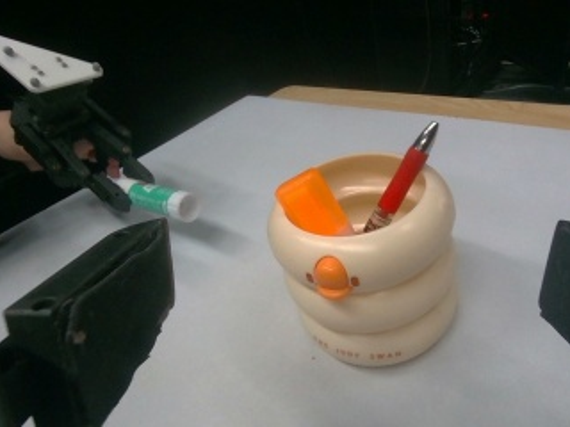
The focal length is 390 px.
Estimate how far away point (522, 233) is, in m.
0.289
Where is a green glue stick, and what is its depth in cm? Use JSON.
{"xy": [157, 200], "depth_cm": 32.6}
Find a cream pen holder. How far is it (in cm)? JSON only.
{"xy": [378, 326], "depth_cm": 19.7}
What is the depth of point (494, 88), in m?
1.885
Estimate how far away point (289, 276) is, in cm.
21.9
